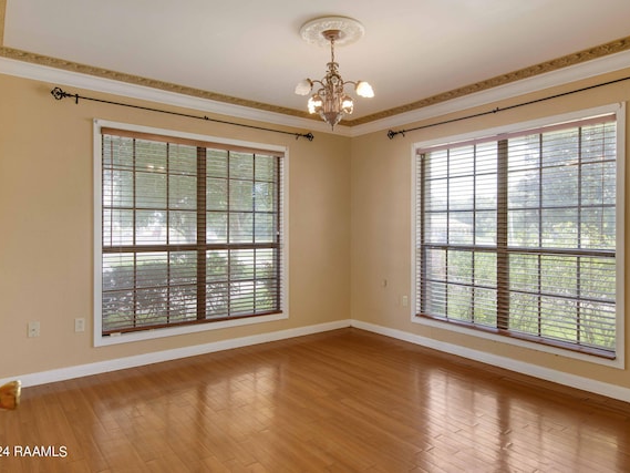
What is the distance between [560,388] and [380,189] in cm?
287

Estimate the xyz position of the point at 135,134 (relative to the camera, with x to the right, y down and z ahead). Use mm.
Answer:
(-1688, -959, 4058)

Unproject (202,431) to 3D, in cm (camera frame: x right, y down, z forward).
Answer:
(-74, 128, 282)

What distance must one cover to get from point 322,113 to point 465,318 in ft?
9.01

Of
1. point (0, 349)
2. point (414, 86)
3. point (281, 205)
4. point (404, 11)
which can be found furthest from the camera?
point (281, 205)

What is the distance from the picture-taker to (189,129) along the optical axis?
14.5ft

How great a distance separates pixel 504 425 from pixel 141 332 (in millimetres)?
3217

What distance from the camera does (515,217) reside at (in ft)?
13.1

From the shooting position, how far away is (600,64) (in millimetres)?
3337

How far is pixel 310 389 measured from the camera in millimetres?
3548

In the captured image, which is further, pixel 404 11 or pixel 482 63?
pixel 482 63

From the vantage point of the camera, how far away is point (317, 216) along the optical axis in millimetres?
5442

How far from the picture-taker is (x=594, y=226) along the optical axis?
344cm

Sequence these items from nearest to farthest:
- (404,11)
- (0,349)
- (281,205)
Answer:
(404,11)
(0,349)
(281,205)

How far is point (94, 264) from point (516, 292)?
12.7ft

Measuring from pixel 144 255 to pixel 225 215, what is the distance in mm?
948

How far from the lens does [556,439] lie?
2695 mm

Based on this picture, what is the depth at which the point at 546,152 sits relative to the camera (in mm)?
3732

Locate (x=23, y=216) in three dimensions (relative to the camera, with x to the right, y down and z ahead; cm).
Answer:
(-239, -16, 355)

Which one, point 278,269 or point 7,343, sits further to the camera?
point 278,269

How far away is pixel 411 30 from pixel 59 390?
12.7 ft

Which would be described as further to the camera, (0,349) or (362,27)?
(0,349)

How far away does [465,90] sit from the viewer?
4.18 meters
